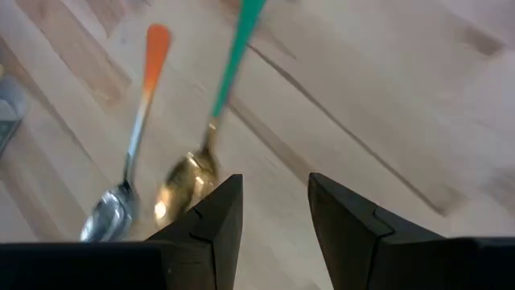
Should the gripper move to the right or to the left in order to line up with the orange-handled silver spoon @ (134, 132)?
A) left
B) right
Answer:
A
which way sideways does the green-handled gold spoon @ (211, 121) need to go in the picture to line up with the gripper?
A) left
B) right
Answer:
B
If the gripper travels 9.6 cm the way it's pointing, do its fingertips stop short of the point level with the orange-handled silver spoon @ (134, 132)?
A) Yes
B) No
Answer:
A
